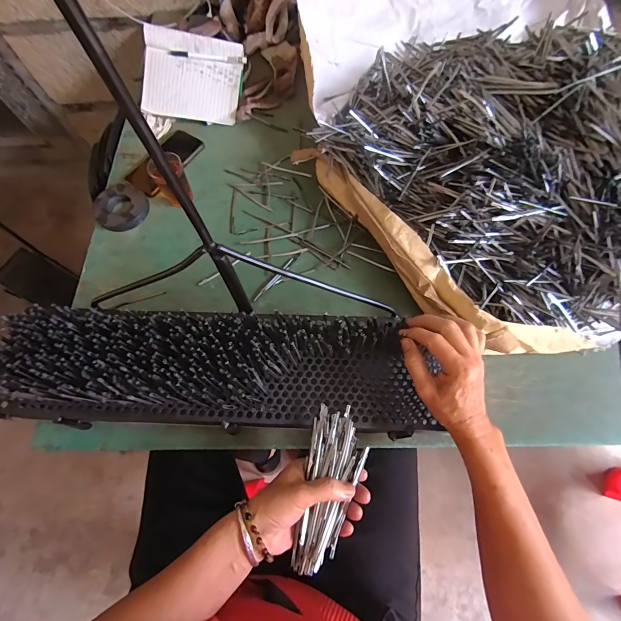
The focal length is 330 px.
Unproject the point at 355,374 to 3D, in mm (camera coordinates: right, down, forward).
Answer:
(59, 83, 425)

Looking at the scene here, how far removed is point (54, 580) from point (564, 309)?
1424 millimetres

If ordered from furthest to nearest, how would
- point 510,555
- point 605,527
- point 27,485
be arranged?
point 27,485 → point 605,527 → point 510,555

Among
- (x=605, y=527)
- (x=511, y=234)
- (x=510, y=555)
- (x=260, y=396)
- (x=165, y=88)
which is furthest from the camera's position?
(x=605, y=527)

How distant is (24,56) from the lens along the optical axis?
993mm

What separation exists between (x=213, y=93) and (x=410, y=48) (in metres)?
0.481

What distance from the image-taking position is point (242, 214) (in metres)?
0.627

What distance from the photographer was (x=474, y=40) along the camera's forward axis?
59.1cm

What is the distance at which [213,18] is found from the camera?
2.535ft

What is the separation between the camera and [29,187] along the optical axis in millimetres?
1319

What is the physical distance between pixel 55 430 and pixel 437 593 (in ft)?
3.264

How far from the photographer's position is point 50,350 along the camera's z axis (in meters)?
0.397

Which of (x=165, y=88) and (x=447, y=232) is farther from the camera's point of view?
(x=165, y=88)

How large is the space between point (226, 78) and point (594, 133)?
2.228 feet

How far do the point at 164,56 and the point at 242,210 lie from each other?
0.398 metres

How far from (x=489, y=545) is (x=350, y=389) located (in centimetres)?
20.4

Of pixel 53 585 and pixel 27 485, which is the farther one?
pixel 27 485

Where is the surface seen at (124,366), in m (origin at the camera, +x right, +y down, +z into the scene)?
(-0.218, 0.066, 0.385)

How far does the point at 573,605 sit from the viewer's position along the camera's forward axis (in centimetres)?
27.7

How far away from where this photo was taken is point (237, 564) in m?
0.317

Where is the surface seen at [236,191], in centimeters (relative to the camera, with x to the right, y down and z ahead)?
(-14.5, -23.4, 64.4)

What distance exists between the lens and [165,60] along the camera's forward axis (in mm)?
699

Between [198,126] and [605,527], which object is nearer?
[198,126]
